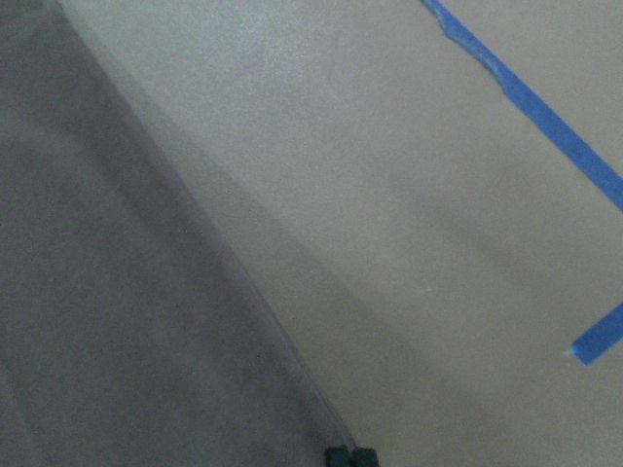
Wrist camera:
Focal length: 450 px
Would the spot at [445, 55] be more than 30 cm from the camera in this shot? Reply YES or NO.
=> NO
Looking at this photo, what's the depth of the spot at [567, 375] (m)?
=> ~0.18 m
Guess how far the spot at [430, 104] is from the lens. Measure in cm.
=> ~21 cm
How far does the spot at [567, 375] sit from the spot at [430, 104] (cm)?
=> ~13 cm
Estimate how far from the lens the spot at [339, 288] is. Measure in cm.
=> ~20 cm
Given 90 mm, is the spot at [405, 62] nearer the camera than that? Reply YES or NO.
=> NO
